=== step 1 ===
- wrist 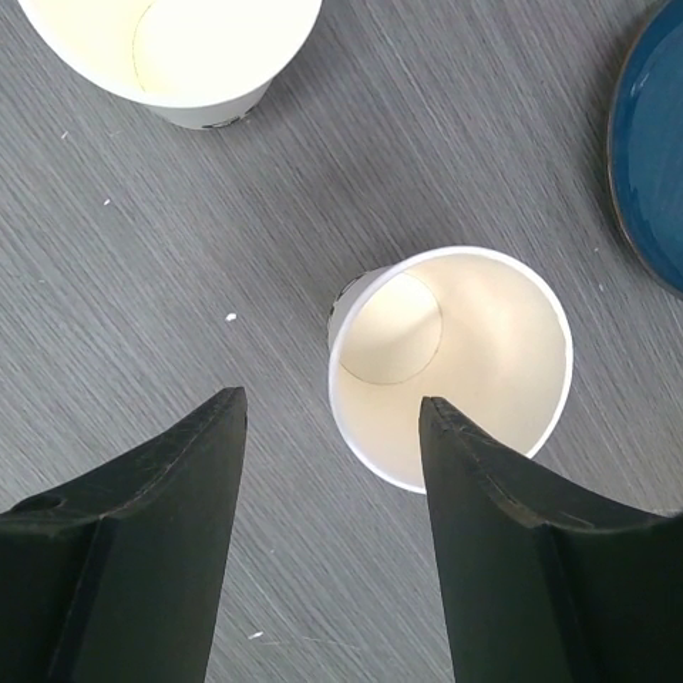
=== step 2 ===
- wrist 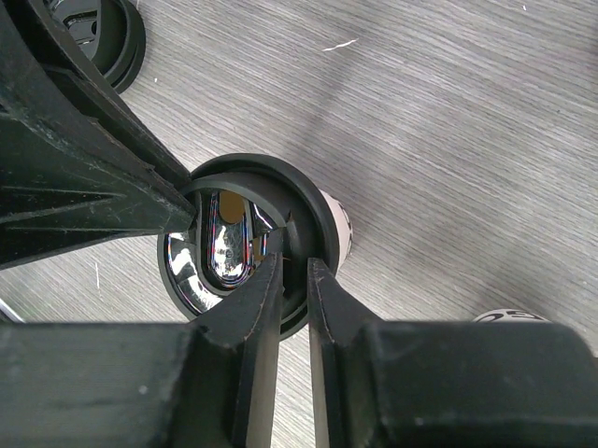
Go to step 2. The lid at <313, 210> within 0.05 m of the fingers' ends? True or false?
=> true
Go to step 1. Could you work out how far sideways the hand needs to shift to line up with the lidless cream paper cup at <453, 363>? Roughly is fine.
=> right: 0.06 m
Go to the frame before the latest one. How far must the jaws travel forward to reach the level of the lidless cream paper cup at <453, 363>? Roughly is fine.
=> 0.09 m
